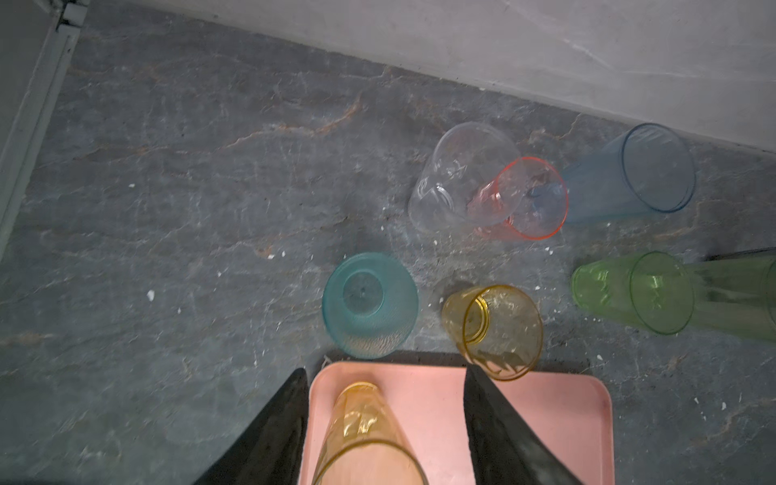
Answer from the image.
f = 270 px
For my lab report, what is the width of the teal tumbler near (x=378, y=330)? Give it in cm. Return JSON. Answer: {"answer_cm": 7.9}
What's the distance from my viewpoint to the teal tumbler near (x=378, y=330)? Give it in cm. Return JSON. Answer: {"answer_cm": 22.3}
